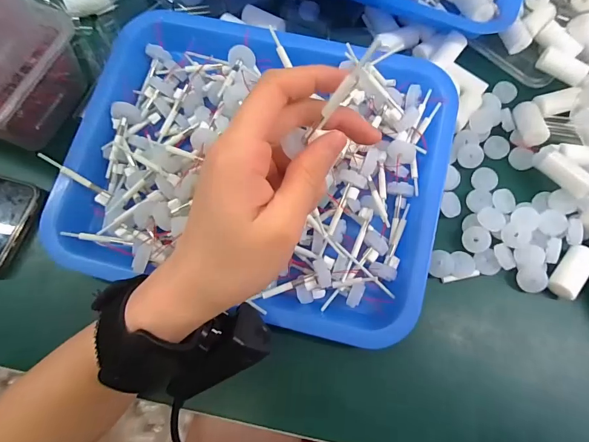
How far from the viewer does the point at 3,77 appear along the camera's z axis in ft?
0.917

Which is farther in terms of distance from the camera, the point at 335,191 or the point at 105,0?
the point at 105,0

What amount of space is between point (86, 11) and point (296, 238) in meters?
0.345

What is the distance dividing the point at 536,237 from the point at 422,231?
10.7 centimetres

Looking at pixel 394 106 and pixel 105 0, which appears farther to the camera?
pixel 105 0

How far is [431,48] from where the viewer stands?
1.065 feet

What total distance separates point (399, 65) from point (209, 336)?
0.789ft

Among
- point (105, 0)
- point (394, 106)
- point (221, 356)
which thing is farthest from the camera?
point (105, 0)

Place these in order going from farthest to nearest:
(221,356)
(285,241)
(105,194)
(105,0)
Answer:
1. (105,0)
2. (105,194)
3. (221,356)
4. (285,241)

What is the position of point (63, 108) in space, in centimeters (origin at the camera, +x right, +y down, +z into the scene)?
(-21.4, -10.5, 34.5)

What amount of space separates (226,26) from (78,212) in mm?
190

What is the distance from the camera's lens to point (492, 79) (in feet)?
1.082

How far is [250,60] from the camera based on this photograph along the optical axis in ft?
0.941

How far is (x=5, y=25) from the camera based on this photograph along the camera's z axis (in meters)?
0.283

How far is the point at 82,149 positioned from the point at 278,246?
21.6 cm

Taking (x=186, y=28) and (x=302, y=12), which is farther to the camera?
(x=302, y=12)

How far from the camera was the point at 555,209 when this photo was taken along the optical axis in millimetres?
282

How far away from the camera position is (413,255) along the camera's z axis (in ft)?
0.844

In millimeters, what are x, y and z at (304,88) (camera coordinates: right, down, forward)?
(5, -62, 165)

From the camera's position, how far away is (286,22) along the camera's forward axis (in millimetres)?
356

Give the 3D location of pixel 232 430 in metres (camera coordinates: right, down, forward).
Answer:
(-0.073, 0.251, 0.436)

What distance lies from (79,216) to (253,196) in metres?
0.194

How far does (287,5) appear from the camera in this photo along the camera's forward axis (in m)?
0.352
